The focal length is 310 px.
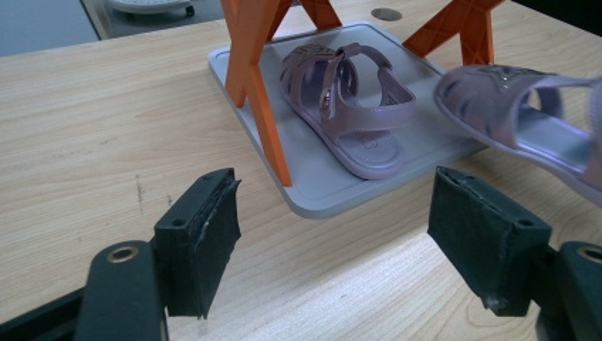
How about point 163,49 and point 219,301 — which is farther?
point 163,49

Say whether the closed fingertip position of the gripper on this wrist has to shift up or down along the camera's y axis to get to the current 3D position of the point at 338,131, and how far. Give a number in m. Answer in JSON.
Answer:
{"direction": "up", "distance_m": 0.037}

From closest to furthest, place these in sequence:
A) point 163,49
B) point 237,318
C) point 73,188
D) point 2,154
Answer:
1. point 237,318
2. point 73,188
3. point 2,154
4. point 163,49

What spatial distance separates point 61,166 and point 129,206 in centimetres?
8.0

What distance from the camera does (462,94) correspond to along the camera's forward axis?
238 millimetres

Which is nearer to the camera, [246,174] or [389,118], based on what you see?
[389,118]

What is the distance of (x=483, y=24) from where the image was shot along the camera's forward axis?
291 millimetres

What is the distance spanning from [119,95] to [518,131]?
1.198ft

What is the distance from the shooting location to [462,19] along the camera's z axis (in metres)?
0.308

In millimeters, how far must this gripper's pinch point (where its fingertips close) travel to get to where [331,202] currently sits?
116

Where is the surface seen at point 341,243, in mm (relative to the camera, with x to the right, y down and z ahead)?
(28, 52, 219)

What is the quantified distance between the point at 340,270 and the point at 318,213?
0.043m

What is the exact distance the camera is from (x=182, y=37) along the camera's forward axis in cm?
41.0

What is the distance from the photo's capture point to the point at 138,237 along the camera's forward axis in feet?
0.707

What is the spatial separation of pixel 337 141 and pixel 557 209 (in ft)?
0.607

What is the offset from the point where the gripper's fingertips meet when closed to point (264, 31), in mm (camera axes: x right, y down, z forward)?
(-31, -88, 64)

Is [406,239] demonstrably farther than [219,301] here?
Yes

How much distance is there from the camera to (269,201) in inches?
9.48

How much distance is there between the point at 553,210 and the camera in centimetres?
24.4

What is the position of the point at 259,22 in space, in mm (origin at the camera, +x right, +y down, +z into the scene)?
(-24, -83, 172)

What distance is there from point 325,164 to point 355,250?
0.248ft

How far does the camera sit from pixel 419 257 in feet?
0.701

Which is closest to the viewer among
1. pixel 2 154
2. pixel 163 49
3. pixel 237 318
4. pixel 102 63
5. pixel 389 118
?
pixel 237 318

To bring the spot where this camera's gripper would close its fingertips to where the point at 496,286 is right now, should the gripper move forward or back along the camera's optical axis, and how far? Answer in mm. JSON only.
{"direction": "back", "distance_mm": 41}

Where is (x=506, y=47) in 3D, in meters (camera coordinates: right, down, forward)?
(0.287, -0.172, 0.428)

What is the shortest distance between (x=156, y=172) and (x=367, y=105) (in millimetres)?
205

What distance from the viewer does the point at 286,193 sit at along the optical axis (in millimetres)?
235
